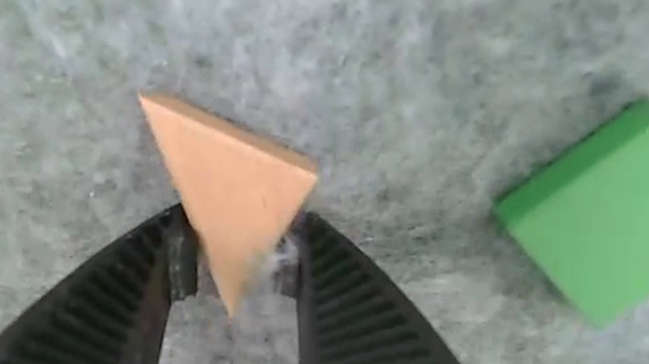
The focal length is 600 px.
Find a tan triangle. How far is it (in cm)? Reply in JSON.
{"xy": [230, 183], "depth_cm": 10.8}
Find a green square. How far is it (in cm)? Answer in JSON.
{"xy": [592, 210], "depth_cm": 11.5}
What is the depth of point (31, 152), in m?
0.11
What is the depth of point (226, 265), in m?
0.12
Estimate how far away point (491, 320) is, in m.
0.13
